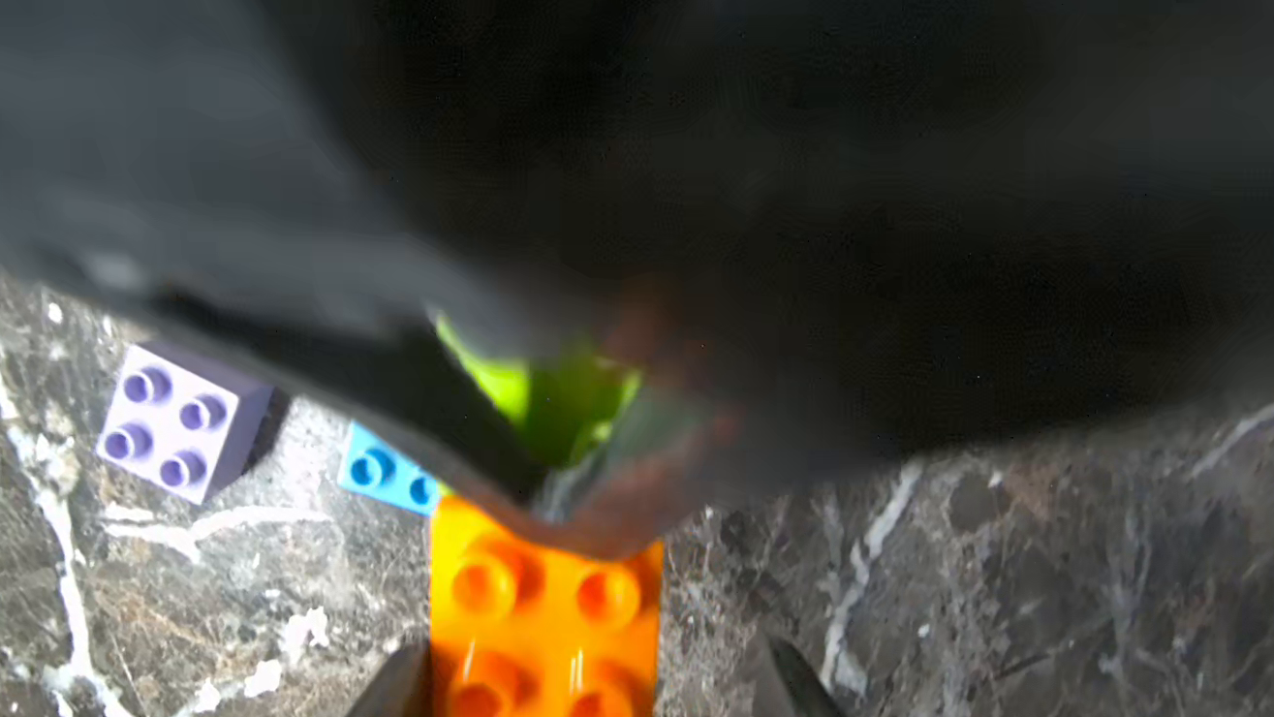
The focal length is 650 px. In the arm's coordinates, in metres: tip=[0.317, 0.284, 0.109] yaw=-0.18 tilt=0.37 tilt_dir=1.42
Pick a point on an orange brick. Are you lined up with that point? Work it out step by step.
Orange brick: pixel (543, 622)
Spot straight below the gripper: (586, 674)
Error right in the picture ≈ -0.006 m
Error up in the picture ≈ 0.010 m
Picture right, in the arm's axes = (cos(yaw), sin(yaw)) = (cos(-0.18), sin(-0.18)) = (0.984, -0.179)
Picture up, in the arm's axes = (-sin(yaw), cos(yaw)) = (0.179, 0.984)
Move = error right × picture right + error up × picture up = -0.006 × (0.984, -0.179) + 0.010 × (0.179, 0.984) = (-0.004, 0.011) m
Target = tip + move = (0.317, 0.284) + (-0.004, 0.011) = (0.313, 0.295) m
Length of the move = √((-0.004)² + 0.011²) = 0.012 m
Lined up (within 0.02 m)? 0.012 < 0.02, so yes
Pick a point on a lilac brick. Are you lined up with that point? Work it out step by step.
Lilac brick: pixel (187, 409)
Spot straight below the gripper: (586, 674)
Error right in the picture ≈ -0.106 m
Error up in the picture ≈ 0.015 m
Picture right, in the arm's axes = (cos(yaw), sin(yaw)) = (cos(-0.18), sin(-0.18)) = (0.984, -0.179)
Picture up, in the arm's axes = (-sin(yaw), cos(yaw)) = (0.179, 0.984)
Move = error right × picture right + error up × picture up = -0.106 × (0.984, -0.179) + 0.015 × (0.179, 0.984) = (-0.102, 0.034) m
Target = tip + move = (0.317, 0.284) + (-0.102, 0.034) = (0.215, 0.318) m
Length of the move = √((-0.102)² + 0.034²) = 0.108 m
Lined up (within 0.02 m)? 0.108 ≥ 0.02, so no
